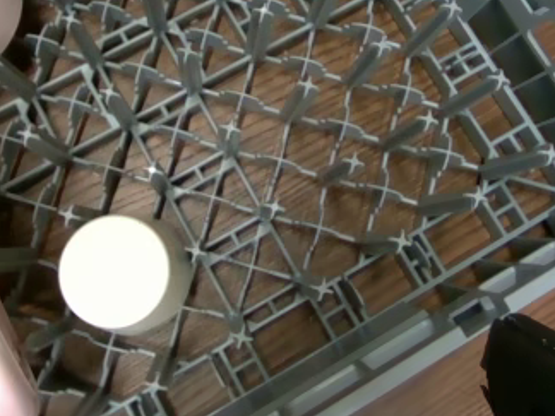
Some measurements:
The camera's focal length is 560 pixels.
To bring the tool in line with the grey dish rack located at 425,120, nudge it right.
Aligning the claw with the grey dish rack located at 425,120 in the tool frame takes 129 mm to the right and 67 mm down.
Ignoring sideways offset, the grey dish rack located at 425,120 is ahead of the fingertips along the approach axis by 266 mm.
